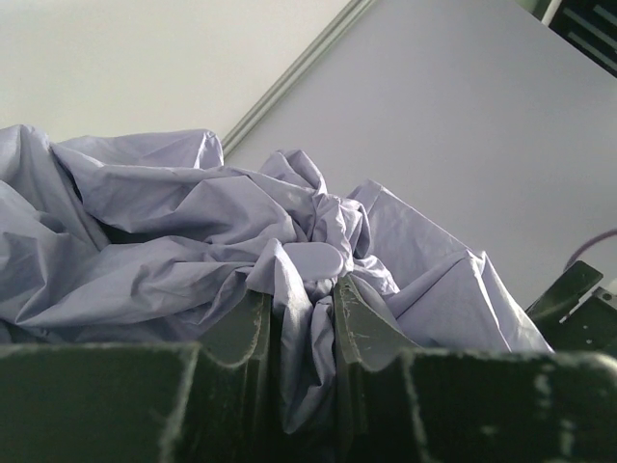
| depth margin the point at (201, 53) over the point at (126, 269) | 60.3 centimeters |
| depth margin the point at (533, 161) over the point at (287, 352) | 67.6 centimeters |
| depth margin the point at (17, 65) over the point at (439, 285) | 40.3 centimeters |
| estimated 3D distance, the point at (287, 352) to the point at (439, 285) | 6.9 centimeters |
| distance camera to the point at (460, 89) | 82.6 centimeters |
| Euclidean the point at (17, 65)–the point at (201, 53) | 30.4 centimeters |
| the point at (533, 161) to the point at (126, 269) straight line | 84.8 centimeters |
